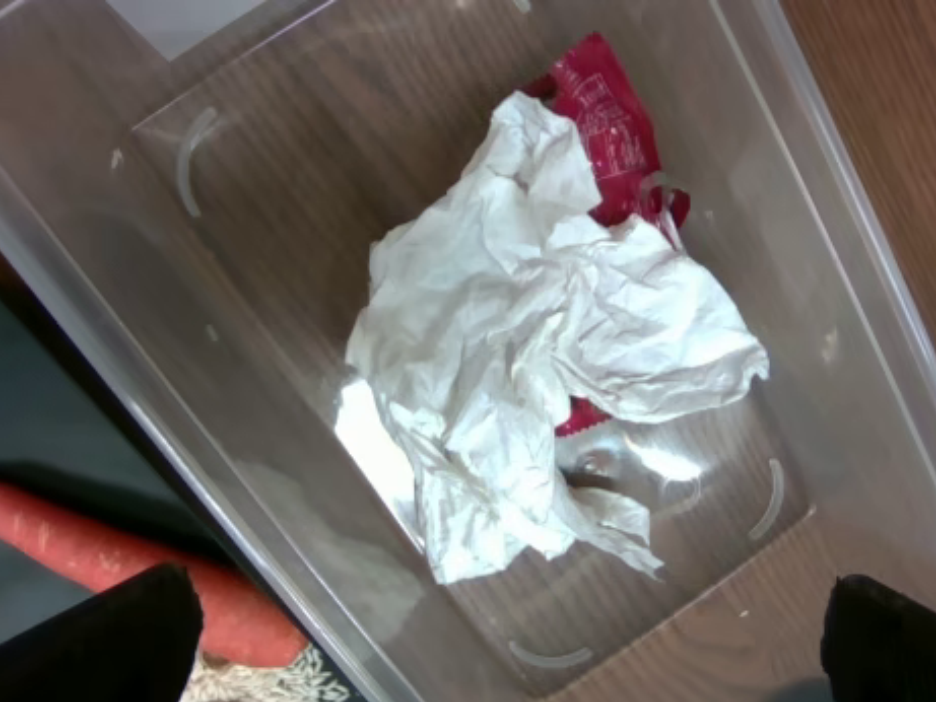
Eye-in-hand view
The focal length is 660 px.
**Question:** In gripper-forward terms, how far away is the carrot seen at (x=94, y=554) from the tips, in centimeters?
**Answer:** Something like 10.5 centimeters.

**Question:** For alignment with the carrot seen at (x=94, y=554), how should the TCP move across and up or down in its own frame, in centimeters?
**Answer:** Move 14.7 centimeters to the left and 8.7 centimeters down.

